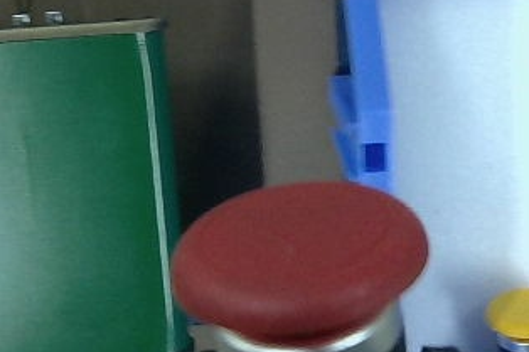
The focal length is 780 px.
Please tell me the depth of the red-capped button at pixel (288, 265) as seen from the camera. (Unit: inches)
The camera is 5.2 in from the red-capped button at pixel (288, 265).
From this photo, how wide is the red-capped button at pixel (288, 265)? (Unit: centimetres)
Around 4.3 cm, I'd say.
